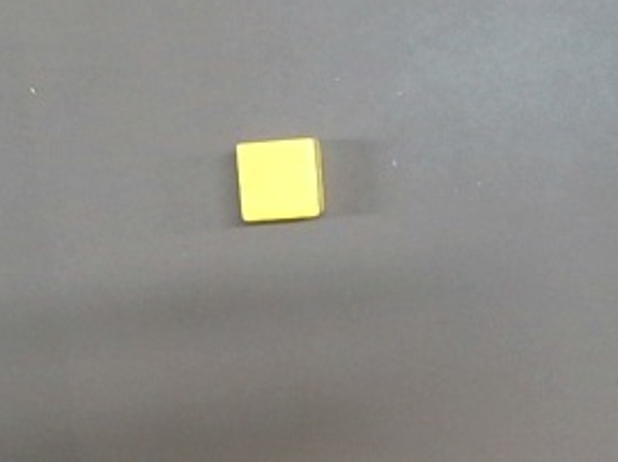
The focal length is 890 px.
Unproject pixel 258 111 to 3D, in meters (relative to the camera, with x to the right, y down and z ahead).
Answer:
(-0.034, -0.081, 0.621)

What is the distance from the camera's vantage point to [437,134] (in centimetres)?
61.0

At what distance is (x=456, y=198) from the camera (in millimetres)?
613

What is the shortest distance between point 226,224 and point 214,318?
0.224 ft

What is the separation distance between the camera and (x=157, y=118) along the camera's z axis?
62.9 cm

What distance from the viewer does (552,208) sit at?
607 millimetres

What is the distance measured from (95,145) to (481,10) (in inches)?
11.01

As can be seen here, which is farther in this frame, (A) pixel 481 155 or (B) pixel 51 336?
(B) pixel 51 336

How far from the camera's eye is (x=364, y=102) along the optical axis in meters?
0.614

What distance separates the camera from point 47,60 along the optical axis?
63.3cm

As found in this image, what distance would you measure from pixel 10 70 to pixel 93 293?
0.543 feet

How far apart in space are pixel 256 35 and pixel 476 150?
0.168 meters

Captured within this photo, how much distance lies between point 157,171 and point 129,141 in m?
0.028

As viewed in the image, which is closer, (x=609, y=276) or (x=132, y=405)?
(x=609, y=276)

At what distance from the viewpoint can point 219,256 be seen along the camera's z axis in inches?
24.94

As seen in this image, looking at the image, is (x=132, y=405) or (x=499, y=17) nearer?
(x=499, y=17)

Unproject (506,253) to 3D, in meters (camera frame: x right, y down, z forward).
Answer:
(0.136, 0.016, 0.613)

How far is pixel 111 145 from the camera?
2.080ft

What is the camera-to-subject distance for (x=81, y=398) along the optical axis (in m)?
0.653

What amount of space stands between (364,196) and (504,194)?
0.314 ft

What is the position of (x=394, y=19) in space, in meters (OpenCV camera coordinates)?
(0.057, -0.140, 0.607)
